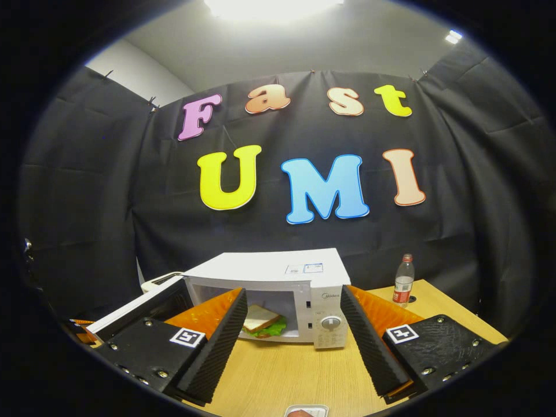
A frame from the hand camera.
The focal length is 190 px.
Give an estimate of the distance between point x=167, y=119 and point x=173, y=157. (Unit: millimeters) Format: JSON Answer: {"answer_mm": 342}
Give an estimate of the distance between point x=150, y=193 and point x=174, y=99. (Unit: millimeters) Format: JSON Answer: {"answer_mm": 1575}
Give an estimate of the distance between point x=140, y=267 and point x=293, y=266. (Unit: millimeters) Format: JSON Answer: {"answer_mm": 967}
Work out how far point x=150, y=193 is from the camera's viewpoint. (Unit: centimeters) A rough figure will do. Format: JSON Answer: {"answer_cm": 85}
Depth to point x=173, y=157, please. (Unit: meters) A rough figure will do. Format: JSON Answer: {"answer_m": 0.86}
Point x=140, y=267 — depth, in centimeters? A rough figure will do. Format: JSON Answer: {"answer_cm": 82}
